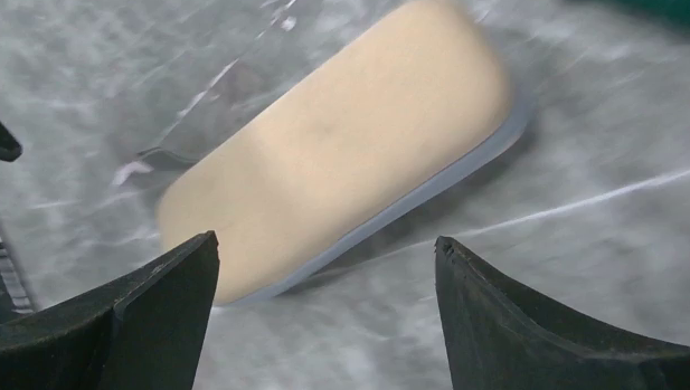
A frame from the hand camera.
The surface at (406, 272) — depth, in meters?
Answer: about 0.238 m
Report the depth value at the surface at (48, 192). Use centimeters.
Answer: about 33.2 cm
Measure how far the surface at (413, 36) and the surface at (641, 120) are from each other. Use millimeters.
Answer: about 105 mm
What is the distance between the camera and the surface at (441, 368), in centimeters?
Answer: about 22.8 cm
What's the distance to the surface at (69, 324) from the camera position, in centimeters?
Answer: about 7.9 cm
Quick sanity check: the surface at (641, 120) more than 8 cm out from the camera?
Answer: yes
